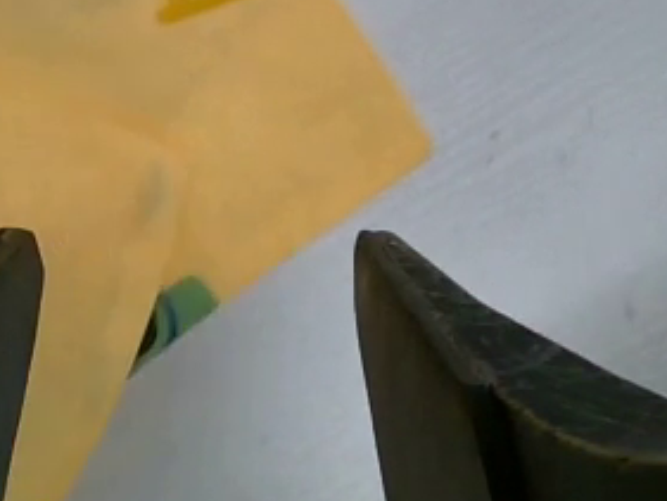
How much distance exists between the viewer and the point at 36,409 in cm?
20.4

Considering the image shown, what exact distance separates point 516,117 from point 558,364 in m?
0.148

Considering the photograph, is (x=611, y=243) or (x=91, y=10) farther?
(x=611, y=243)

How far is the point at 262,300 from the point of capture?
8.91 inches

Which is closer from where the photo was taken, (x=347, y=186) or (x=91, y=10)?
(x=91, y=10)

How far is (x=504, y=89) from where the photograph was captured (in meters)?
0.231

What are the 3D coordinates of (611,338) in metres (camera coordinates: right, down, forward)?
(0.070, 0.022, 0.250)

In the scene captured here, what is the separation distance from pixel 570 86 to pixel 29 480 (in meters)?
0.159

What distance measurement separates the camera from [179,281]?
0.719ft

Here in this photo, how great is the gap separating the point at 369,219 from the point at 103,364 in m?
0.072

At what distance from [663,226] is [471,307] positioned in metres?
0.155

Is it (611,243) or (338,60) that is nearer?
(338,60)

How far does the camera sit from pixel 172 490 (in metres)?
0.230

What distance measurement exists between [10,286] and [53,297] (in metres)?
0.081

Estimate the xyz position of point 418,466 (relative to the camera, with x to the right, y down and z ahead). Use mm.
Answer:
(9, 23, 107)

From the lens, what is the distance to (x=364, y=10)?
21.9 centimetres

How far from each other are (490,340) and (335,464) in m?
0.147

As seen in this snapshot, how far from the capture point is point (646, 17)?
0.236 meters

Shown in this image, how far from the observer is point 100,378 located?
0.208 metres

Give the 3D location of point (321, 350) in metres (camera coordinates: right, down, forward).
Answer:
(-0.003, 0.024, 0.232)

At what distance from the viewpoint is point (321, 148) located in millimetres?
222
